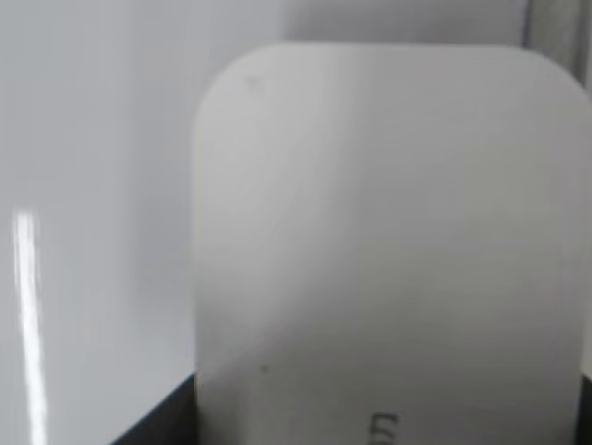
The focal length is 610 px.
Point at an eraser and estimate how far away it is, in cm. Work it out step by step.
Pixel: (397, 252)
Endpoints: (197, 322), (583, 322)
Apparent span = 583 − 197 = 386 px
True span ≈ 5.9 cm
Distance from the camera = focal length × true span / apparent span = 610 × 5.9 / 386 = 9.3 cm
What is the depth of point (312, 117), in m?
0.09
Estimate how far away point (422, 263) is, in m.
0.09
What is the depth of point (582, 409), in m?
0.10
